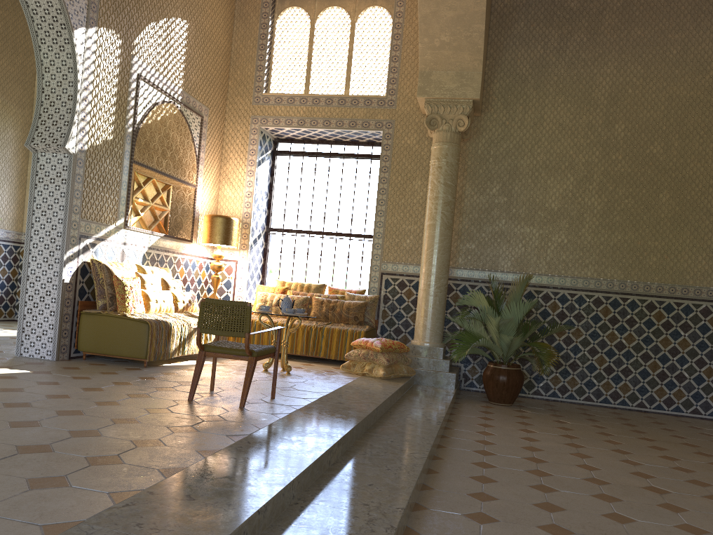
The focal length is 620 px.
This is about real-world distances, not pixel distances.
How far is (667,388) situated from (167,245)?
10.2 m

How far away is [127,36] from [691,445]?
36.1 feet

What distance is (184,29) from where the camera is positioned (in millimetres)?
12305

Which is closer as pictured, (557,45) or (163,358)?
(163,358)

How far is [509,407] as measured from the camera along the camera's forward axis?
11.1 m

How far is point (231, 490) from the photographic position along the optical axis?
13.6ft

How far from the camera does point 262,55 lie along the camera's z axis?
1423 centimetres

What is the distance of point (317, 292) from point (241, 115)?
443 cm

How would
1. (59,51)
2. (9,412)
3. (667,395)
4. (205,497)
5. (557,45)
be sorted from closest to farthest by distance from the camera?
(205,497), (9,412), (59,51), (667,395), (557,45)

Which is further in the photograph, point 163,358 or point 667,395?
point 667,395

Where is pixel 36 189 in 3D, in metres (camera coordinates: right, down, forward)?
(-4.84, -1.17, 9.46)

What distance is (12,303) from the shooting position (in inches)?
595

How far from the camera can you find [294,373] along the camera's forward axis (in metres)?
10.3

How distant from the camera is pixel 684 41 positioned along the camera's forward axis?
40.5ft

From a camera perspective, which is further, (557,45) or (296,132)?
(296,132)

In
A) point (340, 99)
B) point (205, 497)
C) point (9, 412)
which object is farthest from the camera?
point (340, 99)

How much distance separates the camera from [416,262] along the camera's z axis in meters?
13.2

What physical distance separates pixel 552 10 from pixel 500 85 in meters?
1.77

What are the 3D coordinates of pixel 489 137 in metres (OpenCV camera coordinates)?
(2.76, -2.69, 13.03)

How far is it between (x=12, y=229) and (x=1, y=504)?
13242 millimetres

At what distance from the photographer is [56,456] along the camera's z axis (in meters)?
4.52

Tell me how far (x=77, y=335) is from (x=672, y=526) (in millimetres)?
8384

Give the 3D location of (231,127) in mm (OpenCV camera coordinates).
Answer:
(-2828, -3152, 14276)
